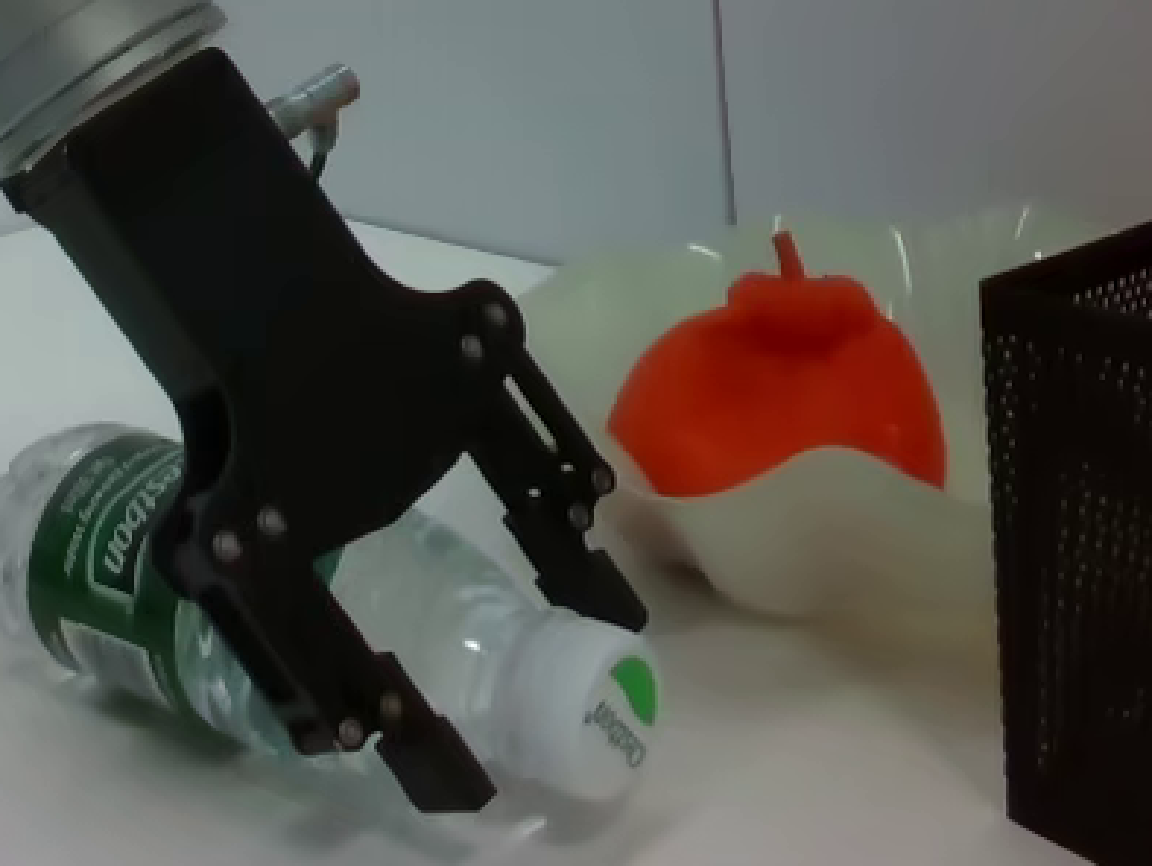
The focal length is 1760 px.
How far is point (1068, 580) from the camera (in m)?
0.32
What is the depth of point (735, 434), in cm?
43.3
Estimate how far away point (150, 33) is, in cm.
30.6
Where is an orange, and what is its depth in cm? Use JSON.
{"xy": [776, 384], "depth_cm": 44.1}
